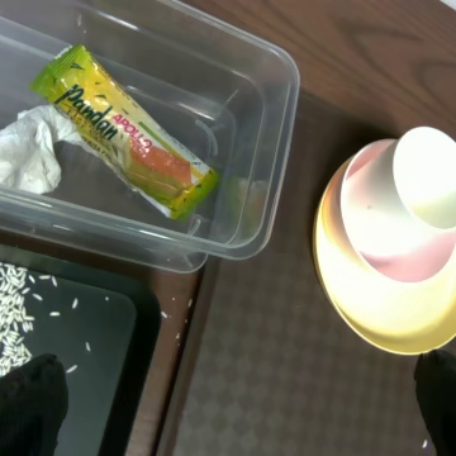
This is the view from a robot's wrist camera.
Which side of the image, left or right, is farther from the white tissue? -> Right
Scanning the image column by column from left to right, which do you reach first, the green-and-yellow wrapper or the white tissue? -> The white tissue
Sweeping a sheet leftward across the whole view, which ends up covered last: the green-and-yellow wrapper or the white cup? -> The green-and-yellow wrapper
